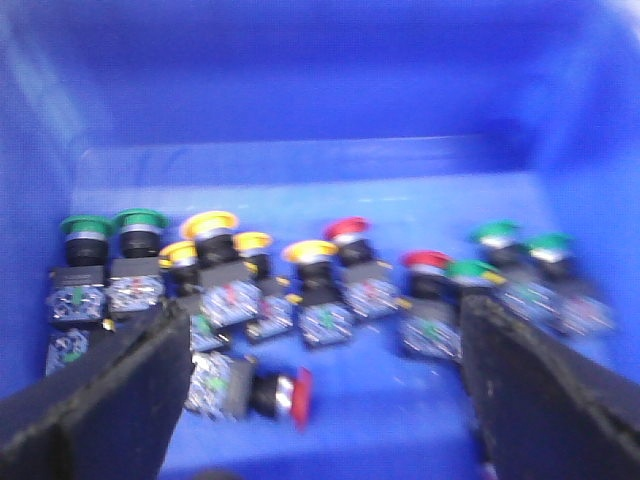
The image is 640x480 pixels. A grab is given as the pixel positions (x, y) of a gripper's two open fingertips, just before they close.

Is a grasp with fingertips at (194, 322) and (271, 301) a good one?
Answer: Yes

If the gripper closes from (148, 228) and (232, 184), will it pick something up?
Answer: No

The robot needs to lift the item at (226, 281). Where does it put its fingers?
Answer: [[185, 286], [265, 263]]

